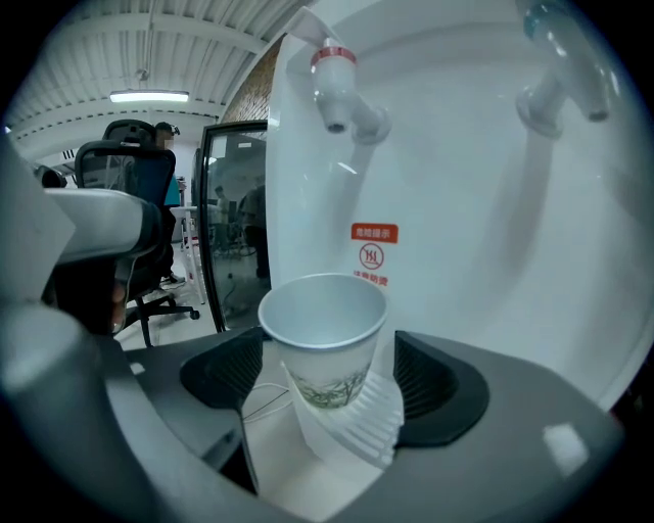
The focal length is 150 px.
I want to know how far the spot at (279, 384) is from the camera. Tell me briefly.
Roughly 17.9 inches from the viewpoint.
I want to know how far the spot at (250, 149) is from the camera. Tell me briefly.
Roughly 20.6 inches from the viewpoint.
I want to know how far the spot at (208, 138) is from the camera. Tell me briefly.
Roughly 18.0 inches from the viewpoint.
I want to know how far the spot at (244, 306) is from the camera. Tell me briefly.
Roughly 26.3 inches from the viewpoint.
